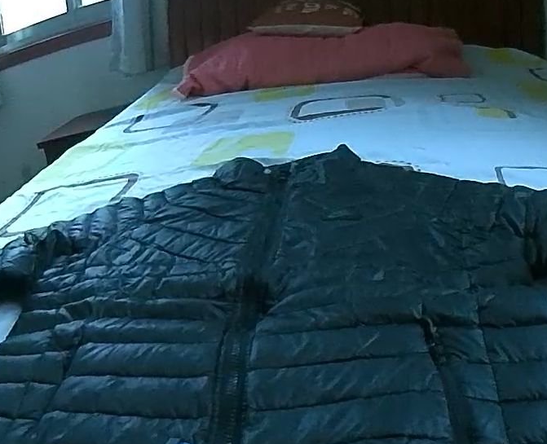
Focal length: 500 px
the point at (41, 90) camera distance ... 210.5 cm
the point at (310, 107) depth value ... 114.1 cm
distance the point at (196, 369) to the point at (310, 107) ... 89.6 cm
camera distance the point at (38, 55) minus the point at (433, 376) ... 177.0 cm
estimated depth of the point at (303, 140) ... 90.3 cm
depth at the point at (346, 380) ... 29.5 cm
